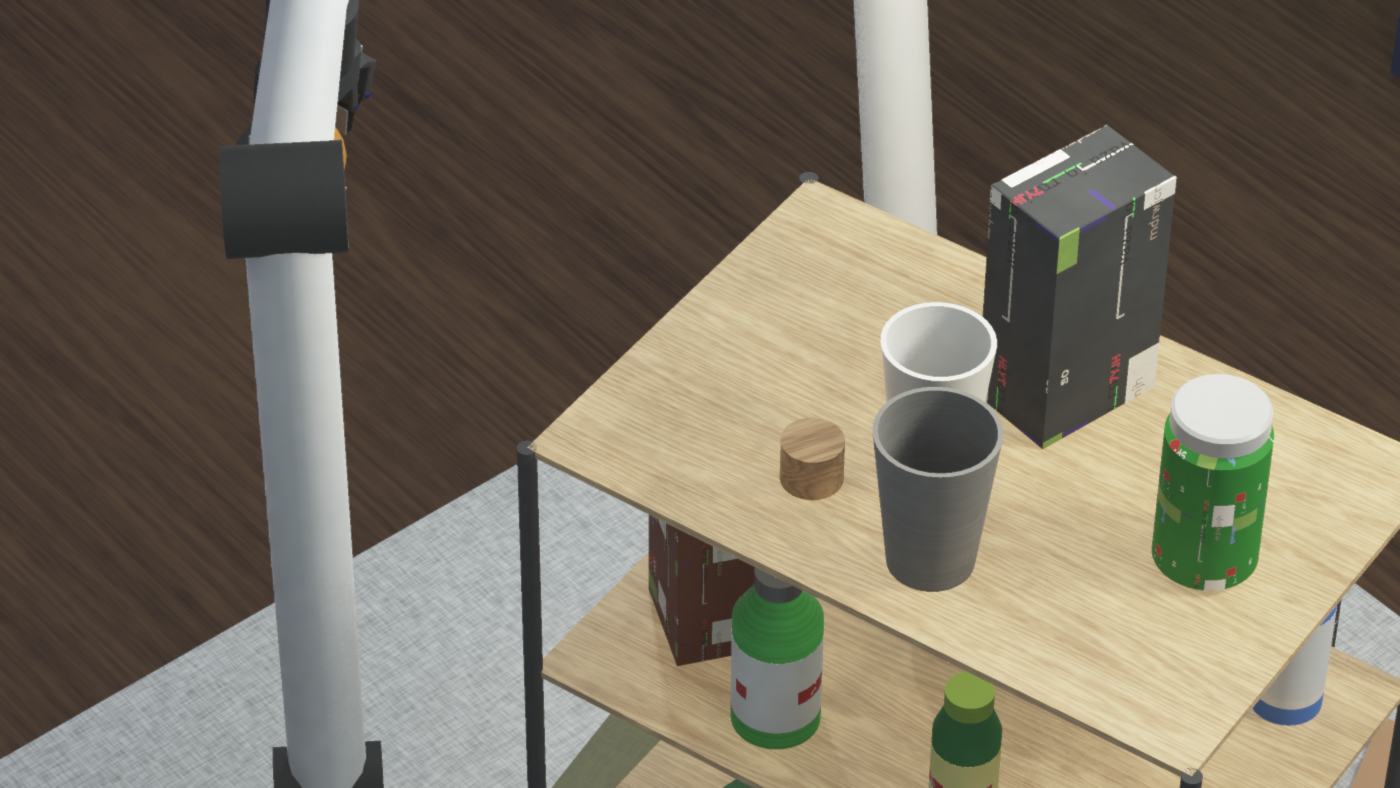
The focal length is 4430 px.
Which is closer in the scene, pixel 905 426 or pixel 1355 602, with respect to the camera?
pixel 905 426

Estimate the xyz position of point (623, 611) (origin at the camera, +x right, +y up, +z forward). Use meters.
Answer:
(-0.049, -0.139, 2.829)

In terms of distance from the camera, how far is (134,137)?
14.656 feet

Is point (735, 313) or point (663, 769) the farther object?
point (663, 769)

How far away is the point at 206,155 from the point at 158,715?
1.496 metres

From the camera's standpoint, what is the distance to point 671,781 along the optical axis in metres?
2.980

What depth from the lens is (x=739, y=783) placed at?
2.931m

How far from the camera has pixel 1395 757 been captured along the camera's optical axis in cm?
282.5

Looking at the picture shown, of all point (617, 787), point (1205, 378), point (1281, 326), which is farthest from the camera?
point (1281, 326)

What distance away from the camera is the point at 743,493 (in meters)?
2.633

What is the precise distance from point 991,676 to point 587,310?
5.884ft

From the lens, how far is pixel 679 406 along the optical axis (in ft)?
8.818

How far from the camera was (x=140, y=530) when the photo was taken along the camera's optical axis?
4058 mm

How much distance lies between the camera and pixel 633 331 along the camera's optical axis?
4259 millimetres

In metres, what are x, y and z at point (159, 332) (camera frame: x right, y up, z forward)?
(-0.520, 0.059, 4.254)

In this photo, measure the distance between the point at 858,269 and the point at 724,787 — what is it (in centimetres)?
37.9

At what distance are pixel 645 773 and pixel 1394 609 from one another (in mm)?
1208
